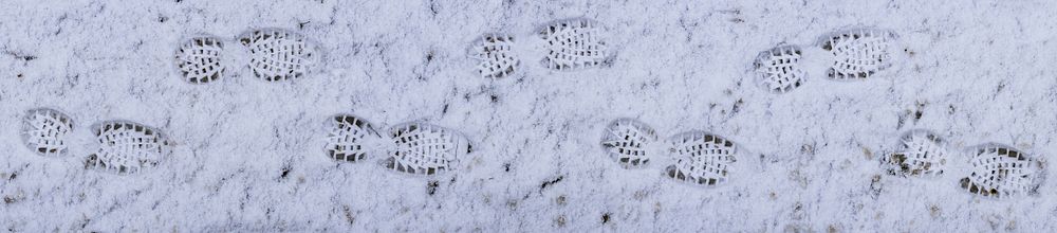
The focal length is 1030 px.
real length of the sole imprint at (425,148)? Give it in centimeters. Probably 15.5 cm.
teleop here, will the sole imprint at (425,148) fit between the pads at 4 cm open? No
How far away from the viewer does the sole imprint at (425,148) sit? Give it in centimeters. Around 193.5 cm.
